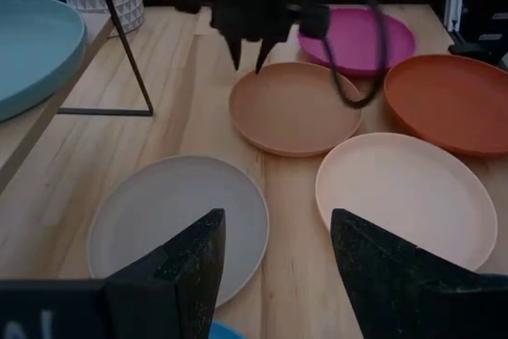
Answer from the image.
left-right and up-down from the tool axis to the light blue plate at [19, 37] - left 23 cm; up 8 cm
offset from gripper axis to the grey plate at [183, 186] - left 10 cm; down 8 cm
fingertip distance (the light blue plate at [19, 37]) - 32 cm
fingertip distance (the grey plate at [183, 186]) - 27 cm
